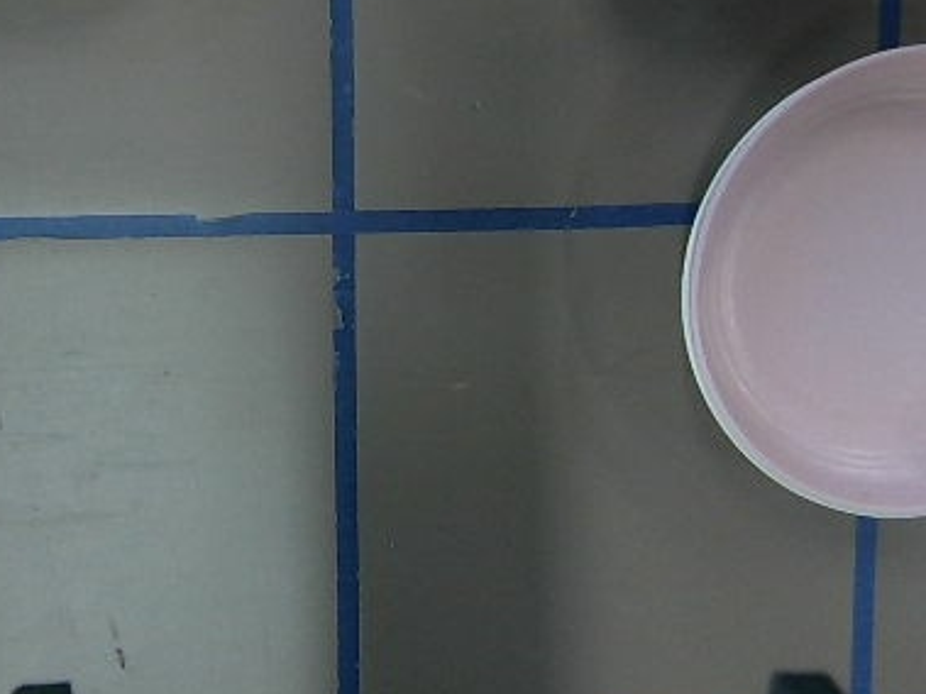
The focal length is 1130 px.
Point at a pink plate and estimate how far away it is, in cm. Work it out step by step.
Location: (893, 292)
Edges: (891, 52), (891, 514)
Span in pixels = 514 - 52 = 462 px
True span: about 19.9 cm
Depth = focal length * true span / span in pixels = 1130 * 19.9 / 462 = 48.7 cm
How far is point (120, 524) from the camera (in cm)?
50.6
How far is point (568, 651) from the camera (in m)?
0.524
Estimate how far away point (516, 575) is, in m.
0.519
